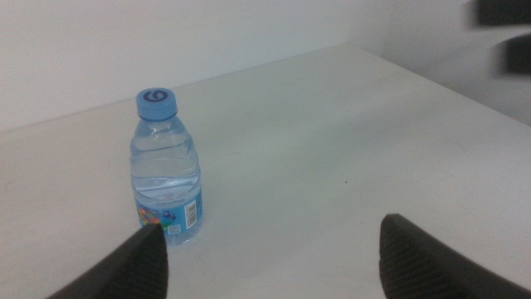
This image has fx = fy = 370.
Side to side, the width of the bottle is about 60 millimeters.
Seen from the camera, the bottle lies at a depth of 329 millimeters.
